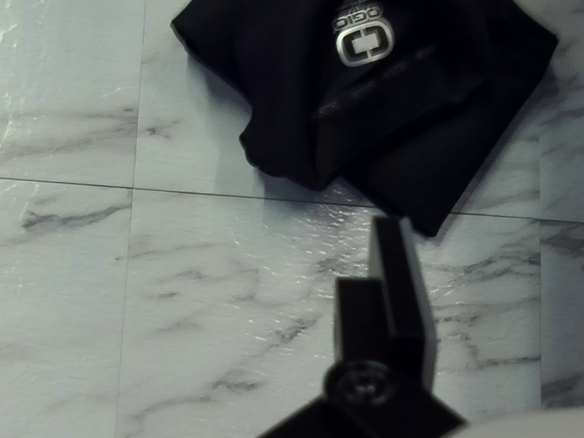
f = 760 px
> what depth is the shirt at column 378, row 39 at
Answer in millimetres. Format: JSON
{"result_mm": 505}
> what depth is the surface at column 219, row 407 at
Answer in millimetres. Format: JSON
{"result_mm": 511}
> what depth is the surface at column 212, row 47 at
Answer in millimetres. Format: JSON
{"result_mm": 513}
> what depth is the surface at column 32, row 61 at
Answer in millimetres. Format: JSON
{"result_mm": 517}
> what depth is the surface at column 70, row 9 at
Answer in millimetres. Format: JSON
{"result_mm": 526}
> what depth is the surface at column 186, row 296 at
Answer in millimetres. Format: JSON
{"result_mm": 517}
